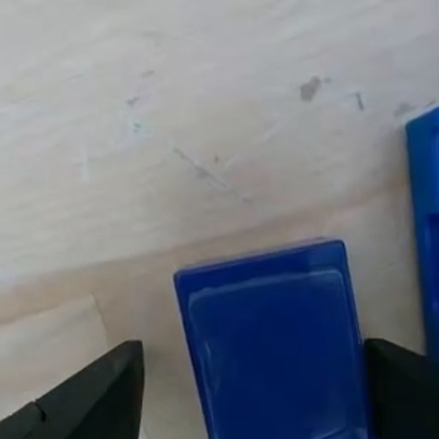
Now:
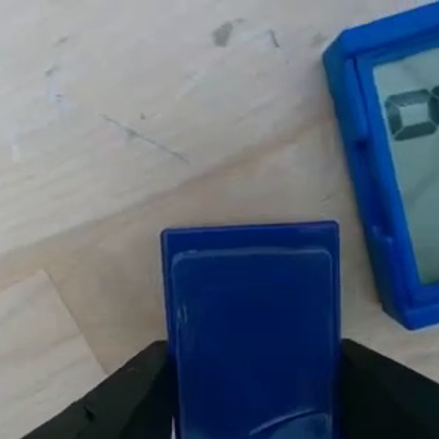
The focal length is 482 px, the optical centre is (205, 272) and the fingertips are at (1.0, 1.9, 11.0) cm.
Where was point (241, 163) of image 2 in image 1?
[306, 218]
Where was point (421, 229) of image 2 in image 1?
out of view
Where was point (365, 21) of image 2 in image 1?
out of view
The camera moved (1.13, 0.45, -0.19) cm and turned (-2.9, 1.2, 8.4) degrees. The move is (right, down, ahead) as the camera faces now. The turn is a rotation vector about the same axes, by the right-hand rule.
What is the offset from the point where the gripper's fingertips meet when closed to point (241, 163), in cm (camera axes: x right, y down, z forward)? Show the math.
In image 1: (306, 218)
Lens distortion: small
Without the rotation = (306, 218) rotated by (2.9, -1.2, -8.4) degrees = (285, 180)
Disparity in x = 285 - 241 = 44 px
Pixels from centre = 285 - 205 = 80 px
Depth = (focal length * move right - pixels from centre * move ahead) / disparity = (482 * 1.13 - 80 * (-0.19)) / 44 = (544.66 - (-15.2)) / 44 = 559.86 / 44 = 12.7 cm
Right of the camera = (x - centre x) * depth / focal length = (241 - 205) * 12.7 / 482 = 0.9 cm
Down from the camera = (y - centre y) * depth / focal length = (163 - 272) * 12.7 / 482 = -2.9 cm
From the fingertips = (right, down, depth) - fingertips = (0.9, -2.9, 12.7) - (1.0, 1.9, 11.0) = (-0.1, -4.8, 1.7) cm
Between the fingers? no
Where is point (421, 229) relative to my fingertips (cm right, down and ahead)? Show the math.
In image 1: out of view, so can't triangulate
Depth: about 11.0 cm
Right of the camera = (x - centre x) * depth / focal length = (421 - 205) * 11.0 / 482 = 4.9 cm
Down from the camera = (y - centre y) * depth / focal length = (229 - 272) * 11.0 / 482 = -1.0 cm
From the fingertips = (right, down, depth) - fingertips = (4.9, -1.0, 11.0) - (1.0, 1.9, 11.0) = (3.9, -2.9, 0.0) cm
Between the fingers? no
